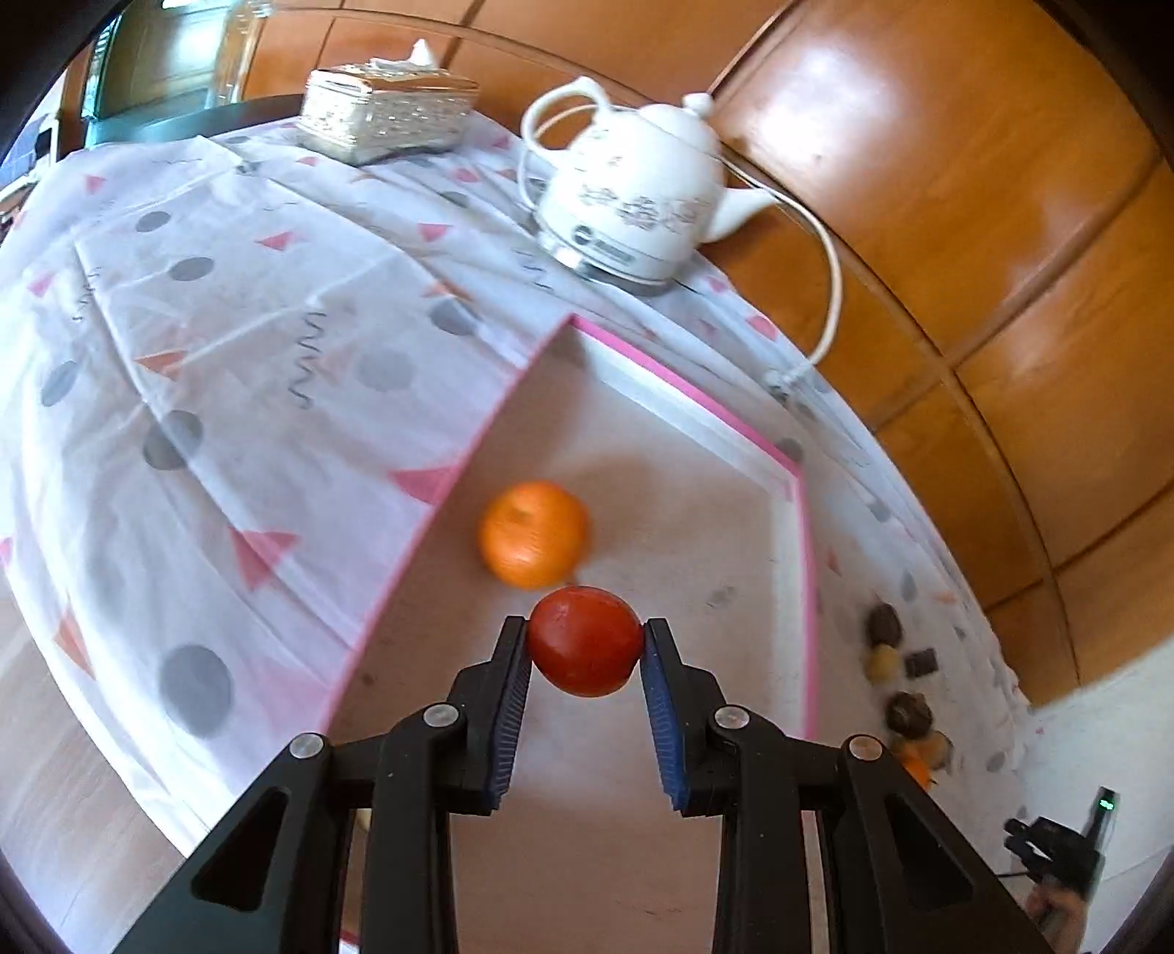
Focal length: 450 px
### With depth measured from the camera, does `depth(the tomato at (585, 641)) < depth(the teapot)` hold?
Yes

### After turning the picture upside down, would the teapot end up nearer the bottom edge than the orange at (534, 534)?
Yes

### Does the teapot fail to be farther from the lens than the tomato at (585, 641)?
No

